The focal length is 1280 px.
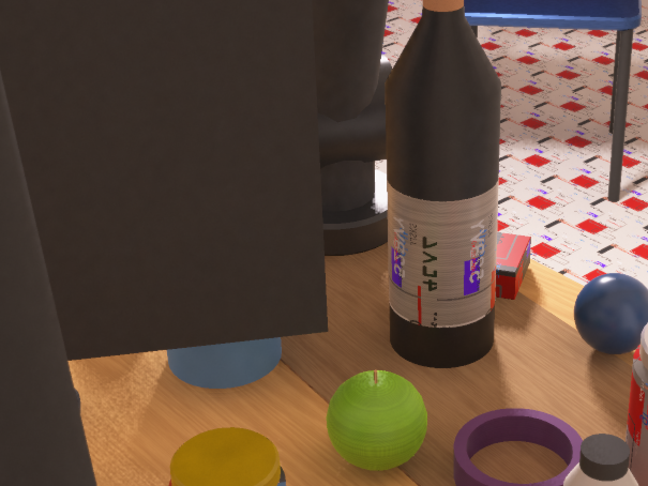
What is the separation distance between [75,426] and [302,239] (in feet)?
1.51

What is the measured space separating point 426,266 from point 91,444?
292mm

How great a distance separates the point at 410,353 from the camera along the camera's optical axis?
1.05m

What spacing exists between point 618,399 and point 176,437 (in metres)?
0.34

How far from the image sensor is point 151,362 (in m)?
1.07

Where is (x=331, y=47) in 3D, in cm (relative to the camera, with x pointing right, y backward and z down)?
(0.6, -107.9, -16.5)

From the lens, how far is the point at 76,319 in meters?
0.91

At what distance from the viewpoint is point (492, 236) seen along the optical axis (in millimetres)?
1003

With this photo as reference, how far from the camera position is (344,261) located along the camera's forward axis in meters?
1.20

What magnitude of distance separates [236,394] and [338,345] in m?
0.10

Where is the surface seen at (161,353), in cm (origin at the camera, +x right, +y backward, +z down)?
(-13.7, -108.2, 9.4)

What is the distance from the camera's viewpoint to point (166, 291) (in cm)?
90.8

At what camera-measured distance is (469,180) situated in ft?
3.15

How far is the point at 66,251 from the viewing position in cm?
88.1

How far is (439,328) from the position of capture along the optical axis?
1022mm

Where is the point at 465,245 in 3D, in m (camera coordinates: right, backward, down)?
(0.109, -0.986, 0.002)
